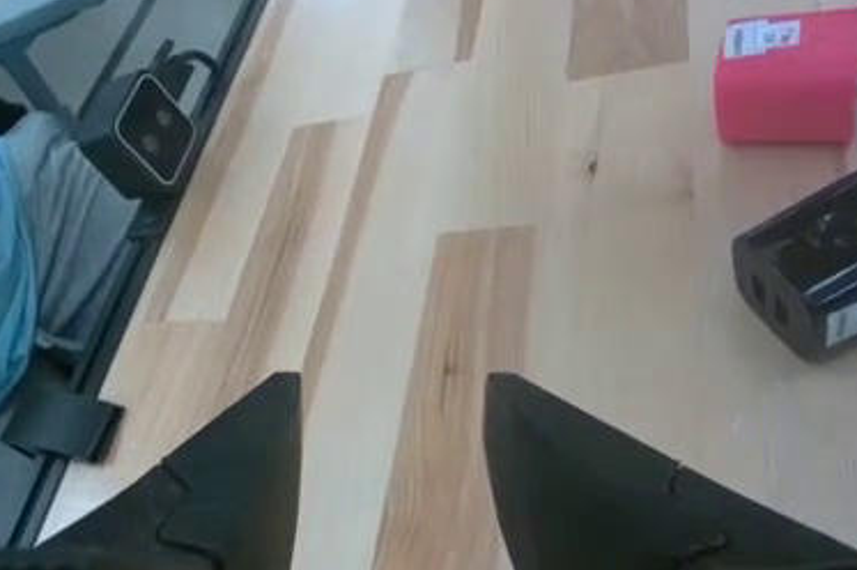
Would the pink charger @ <793, 60> remain out ahead of the end effector after it moves 0.3 m forward? (Y/N)
N.
What is the separation between the fingertips and the black charger @ <844, 263>?
About 0.141 m.
how much to move the arm left or right and up or down so it lines up with the pink charger @ <793, 60>
About 0.131 m to the right and 0.037 m up.
